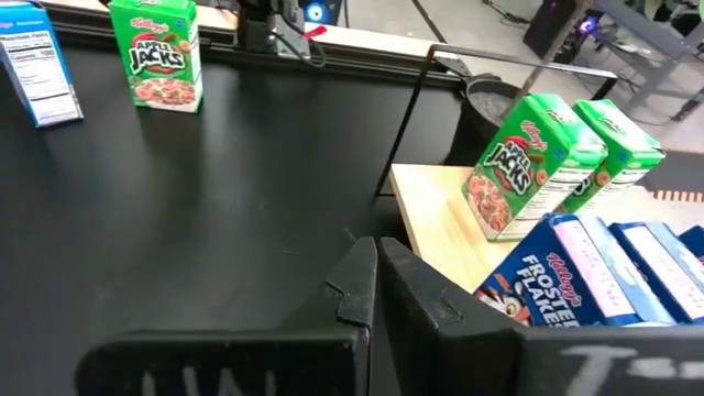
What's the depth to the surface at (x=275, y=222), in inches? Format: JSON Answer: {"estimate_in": 14.4}
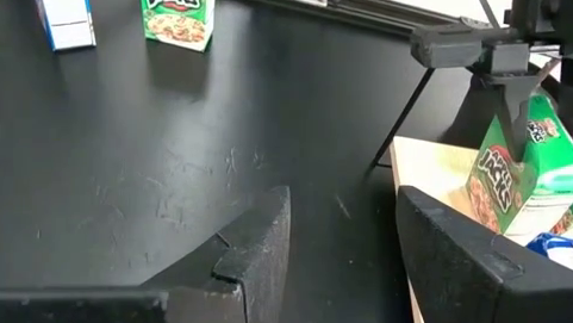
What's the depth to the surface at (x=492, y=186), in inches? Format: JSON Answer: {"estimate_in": 12.0}
